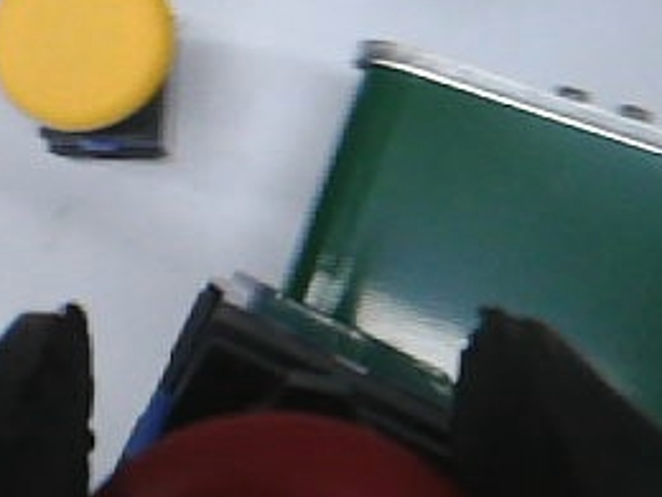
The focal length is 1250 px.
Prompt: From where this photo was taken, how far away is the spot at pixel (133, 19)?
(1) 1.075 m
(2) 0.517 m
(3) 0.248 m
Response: 3

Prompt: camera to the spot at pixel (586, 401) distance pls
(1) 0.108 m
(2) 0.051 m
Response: 1

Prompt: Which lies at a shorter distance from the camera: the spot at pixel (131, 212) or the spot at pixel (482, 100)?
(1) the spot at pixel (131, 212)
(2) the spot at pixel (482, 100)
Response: 2

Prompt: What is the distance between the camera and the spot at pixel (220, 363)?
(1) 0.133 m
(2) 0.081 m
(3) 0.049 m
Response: 1

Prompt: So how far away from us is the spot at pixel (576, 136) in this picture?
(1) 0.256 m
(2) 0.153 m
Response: 1

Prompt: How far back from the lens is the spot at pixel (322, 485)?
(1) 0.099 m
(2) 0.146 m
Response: 1

